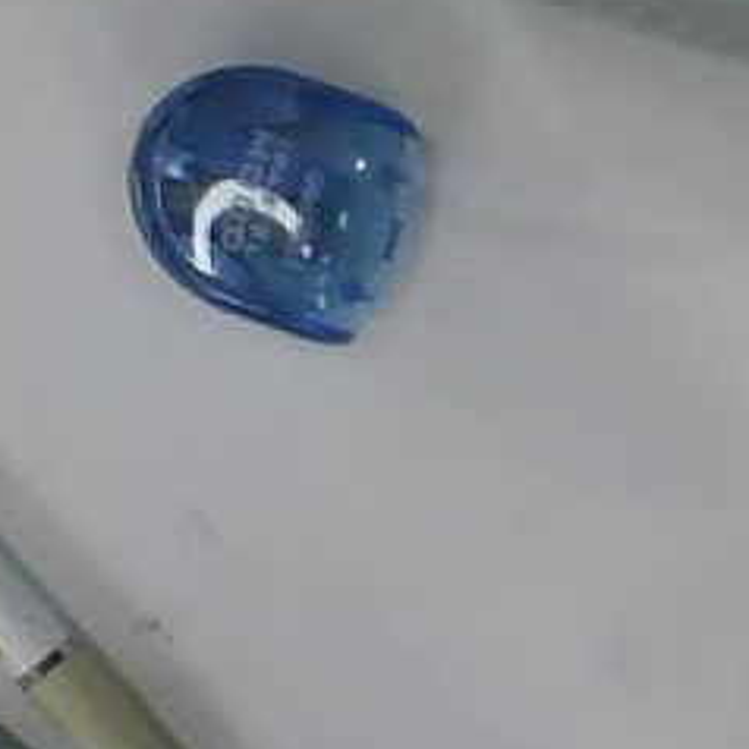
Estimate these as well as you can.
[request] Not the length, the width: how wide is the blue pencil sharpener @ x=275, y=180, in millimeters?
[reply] 41 mm
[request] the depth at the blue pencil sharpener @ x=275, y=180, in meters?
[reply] 0.228 m
